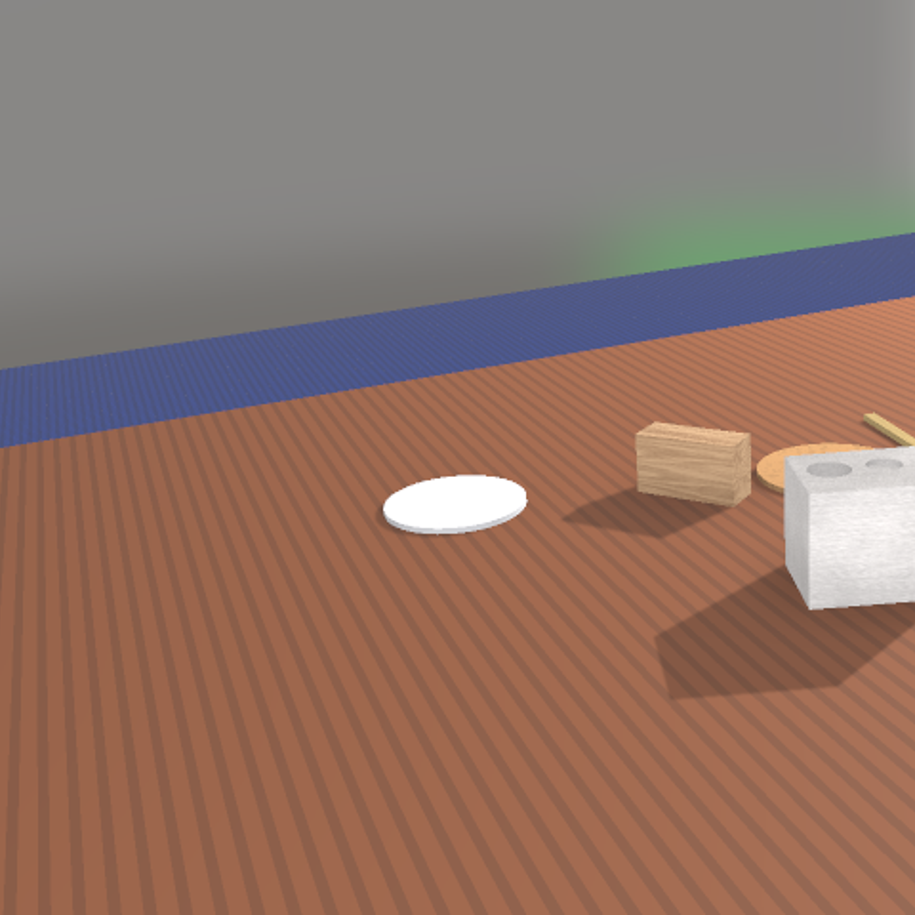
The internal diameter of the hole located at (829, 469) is 1.0 inches.
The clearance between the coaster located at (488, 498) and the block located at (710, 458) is 3.1 inches.
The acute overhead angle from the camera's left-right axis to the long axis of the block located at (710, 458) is 36°.
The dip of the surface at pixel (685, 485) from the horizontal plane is 90°.
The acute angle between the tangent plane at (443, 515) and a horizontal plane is 0°.
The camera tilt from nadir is 71°.
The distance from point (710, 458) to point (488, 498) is 6.1 inches.
